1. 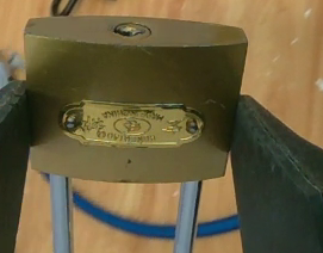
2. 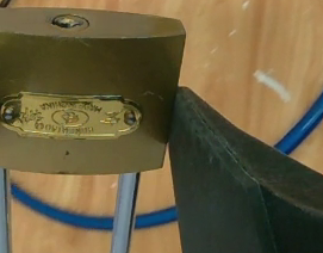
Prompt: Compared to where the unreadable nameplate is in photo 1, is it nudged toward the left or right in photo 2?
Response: left

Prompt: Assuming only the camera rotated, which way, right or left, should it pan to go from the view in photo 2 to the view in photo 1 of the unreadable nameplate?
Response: left

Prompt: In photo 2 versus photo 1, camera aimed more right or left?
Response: right

